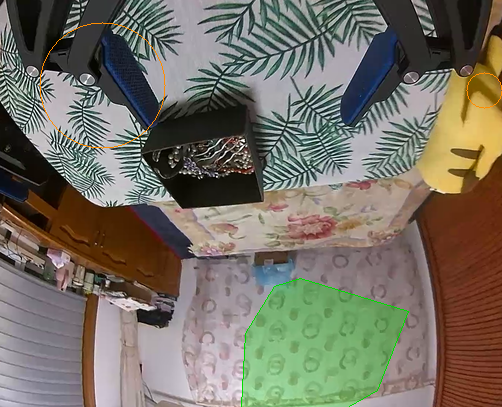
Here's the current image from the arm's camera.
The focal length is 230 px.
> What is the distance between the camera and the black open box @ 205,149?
approx. 0.29 metres
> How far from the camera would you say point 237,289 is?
approx. 2.06 metres
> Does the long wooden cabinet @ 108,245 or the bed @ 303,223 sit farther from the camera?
the long wooden cabinet
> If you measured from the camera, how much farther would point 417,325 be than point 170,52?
approx. 1.24 metres
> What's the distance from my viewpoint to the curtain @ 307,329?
approx. 1.74 metres
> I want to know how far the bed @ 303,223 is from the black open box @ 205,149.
approx. 0.93 metres
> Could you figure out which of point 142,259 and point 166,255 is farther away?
point 166,255
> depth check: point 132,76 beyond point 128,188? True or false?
false
